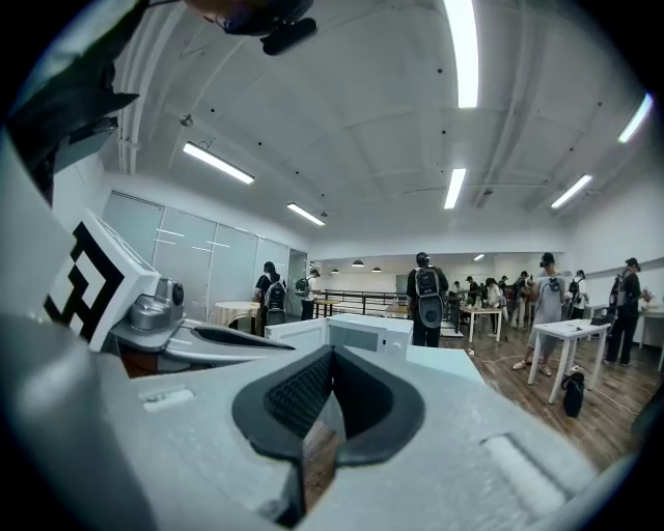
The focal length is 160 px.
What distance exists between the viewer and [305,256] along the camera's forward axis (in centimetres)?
542.2

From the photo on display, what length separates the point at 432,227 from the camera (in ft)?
12.483

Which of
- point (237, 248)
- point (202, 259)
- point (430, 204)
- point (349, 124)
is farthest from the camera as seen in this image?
point (430, 204)

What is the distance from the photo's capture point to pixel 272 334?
57.3cm

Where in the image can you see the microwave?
[358, 334]

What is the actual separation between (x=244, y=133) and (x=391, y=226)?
418.8cm

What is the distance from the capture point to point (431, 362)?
0.766 metres

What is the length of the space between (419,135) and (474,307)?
12.679ft

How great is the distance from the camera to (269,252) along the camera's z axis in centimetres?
401.6

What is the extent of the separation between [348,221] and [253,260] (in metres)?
3.120

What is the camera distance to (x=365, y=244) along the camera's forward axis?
467.9 centimetres

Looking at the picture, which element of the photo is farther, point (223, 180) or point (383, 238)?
point (383, 238)

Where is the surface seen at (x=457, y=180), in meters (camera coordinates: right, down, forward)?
(1.847, -1.282, 1.816)

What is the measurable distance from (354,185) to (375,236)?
5.436ft

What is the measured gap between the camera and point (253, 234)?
11.892 ft

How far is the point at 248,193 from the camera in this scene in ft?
11.241

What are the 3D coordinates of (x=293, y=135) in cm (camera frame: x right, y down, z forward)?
(-72.4, -233.8, 226.4)

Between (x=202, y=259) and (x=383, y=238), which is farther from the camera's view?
(x=383, y=238)
